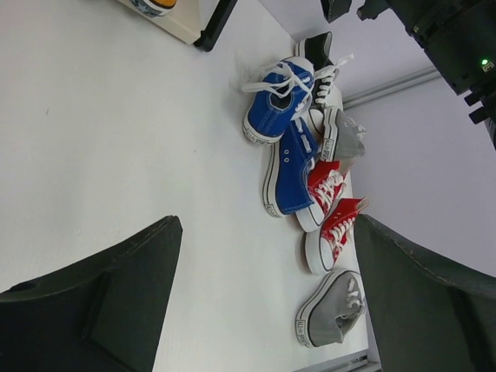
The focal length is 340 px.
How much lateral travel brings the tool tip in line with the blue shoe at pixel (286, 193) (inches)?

right by 1.3

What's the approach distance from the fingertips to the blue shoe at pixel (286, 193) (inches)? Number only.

10.1

